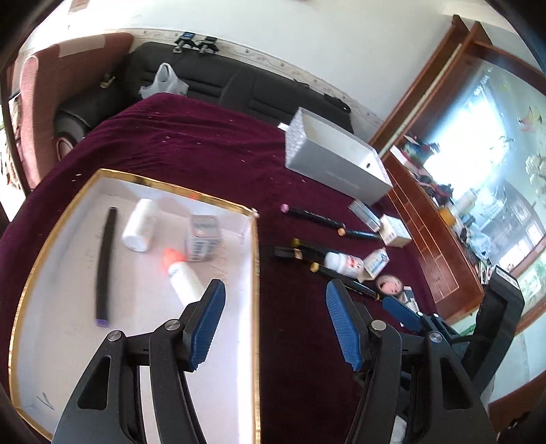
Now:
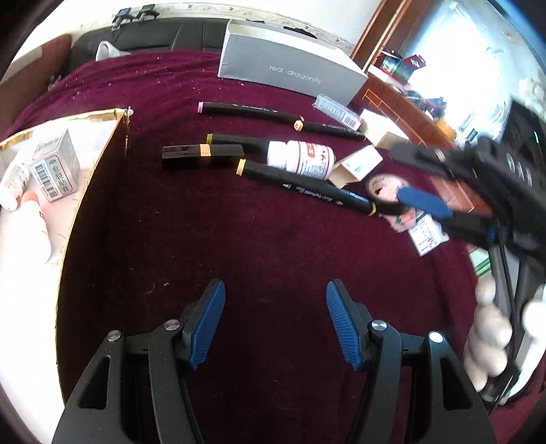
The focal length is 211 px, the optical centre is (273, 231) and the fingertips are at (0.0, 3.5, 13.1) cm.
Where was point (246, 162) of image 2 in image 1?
[318, 265]
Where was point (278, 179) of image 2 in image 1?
[332, 276]
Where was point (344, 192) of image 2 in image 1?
[363, 287]
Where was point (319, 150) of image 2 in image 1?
[356, 262]
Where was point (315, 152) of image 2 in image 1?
[354, 263]
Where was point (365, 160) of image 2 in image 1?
[378, 262]
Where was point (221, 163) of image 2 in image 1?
[303, 261]
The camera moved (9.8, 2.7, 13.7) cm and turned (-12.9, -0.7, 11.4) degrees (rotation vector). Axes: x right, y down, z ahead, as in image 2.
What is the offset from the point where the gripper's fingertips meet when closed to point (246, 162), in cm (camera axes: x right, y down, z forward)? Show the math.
In image 1: (318, 265)
Lens distortion: small
With the camera's turn undone = (318, 265) rotated by (12.9, 0.7, -11.4) degrees = (322, 208)
Disparity in x = 322 - 246 = 76 px
Pixels from centre = 322 - 273 = 49 px
Depth = (focal length × move right - pixels from centre × move ahead) / disparity = (211 × 9.8 - 49 × 13.7) / 76 = (2067.8 - 671.3) / 76 = 1396.5 / 76 = 18.4 cm
Right of the camera ≈ -2.4 cm
Down from the camera ≈ -6.4 cm
From the fingertips = (right, down, depth) - fingertips = (-2.4, -6.4, 18.4) - (0.0, 3.5, 13.1) = (-2.4, -9.9, 5.3) cm
Would closing now pinch that exact spot? no
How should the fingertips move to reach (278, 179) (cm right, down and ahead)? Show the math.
In image 1: (332, 276)
Lens distortion: too large to triangulate
Estimated depth ≈ 18.1 cm
Right of the camera = (x - centre x) × depth / focal length = (278 - 273) × 18.1 / 211 = 0.4 cm
Down from the camera = (y - centre y) × depth / focal length = (179 - 231) × 18.1 / 211 = -4.5 cm
From the fingertips = (right, down, depth) - fingertips = (0.4, -4.5, 18.1) - (0.0, 3.5, 13.1) = (0.4, -8.0, 5.0) cm
Would closing now pinch that exact spot? no
